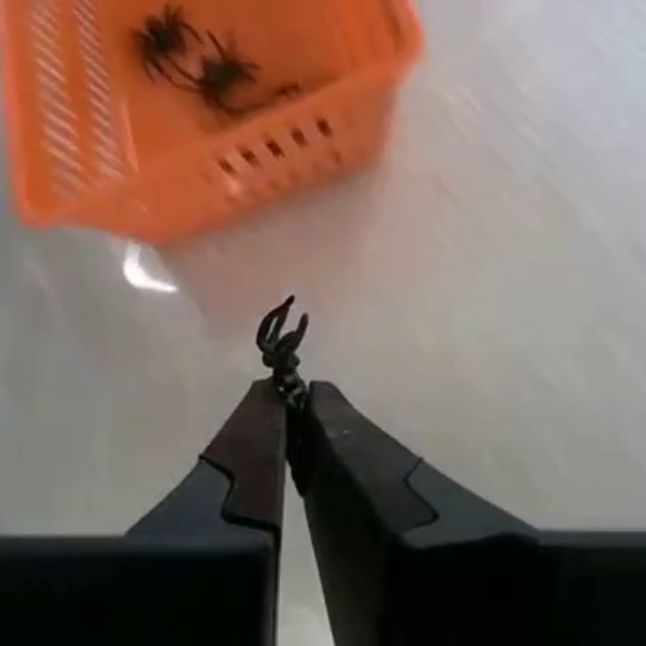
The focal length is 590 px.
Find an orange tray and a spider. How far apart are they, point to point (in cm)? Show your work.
Orange tray: pixel (103, 144), depth ≈ 20.3 cm
Spider: pixel (158, 38), depth ≈ 22.1 cm
Offset in the image plane ≈ 4.9 cm
Depth offset = 22.1 − 20.3 = 1.8 cm
Straight-line distance = √(offset in the image plane² + depth offset²) = √(4.9² + 1.8²) = 5.2 cm
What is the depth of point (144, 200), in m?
0.160
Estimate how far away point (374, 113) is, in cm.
14.9
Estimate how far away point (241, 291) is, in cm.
19.0
